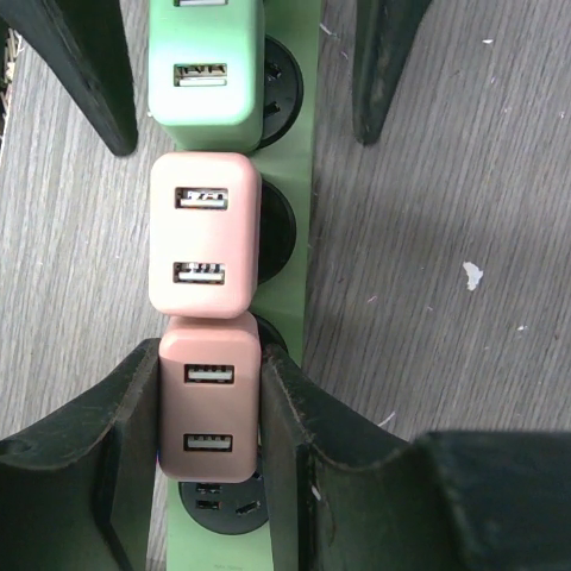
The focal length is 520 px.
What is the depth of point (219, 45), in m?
0.117
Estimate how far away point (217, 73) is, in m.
0.119
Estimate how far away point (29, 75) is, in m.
0.202
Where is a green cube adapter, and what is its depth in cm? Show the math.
Pixel: (205, 35)
Edge pixels: (148, 76), (262, 76)
Size in pixels = 262 − 148 = 114 px
Physical size ≈ 2.6 cm
Depth = focal length × physical size ÷ size in pixels = 520 × 2.6 ÷ 114 = 11.9 cm
